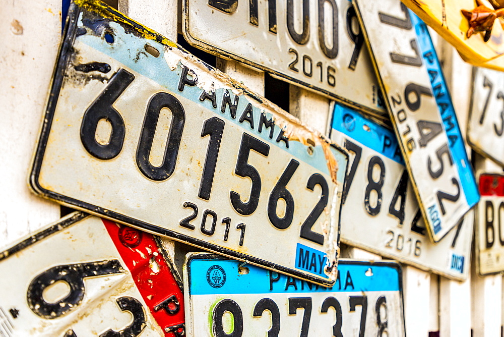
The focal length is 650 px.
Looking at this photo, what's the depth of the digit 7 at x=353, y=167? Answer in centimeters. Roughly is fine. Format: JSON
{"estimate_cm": 75}
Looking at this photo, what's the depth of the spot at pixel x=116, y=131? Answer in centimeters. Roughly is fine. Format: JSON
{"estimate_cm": 56}
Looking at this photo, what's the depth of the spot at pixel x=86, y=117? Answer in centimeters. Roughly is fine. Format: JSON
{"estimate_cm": 55}
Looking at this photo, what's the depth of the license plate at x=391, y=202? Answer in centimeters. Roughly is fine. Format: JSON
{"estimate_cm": 79}
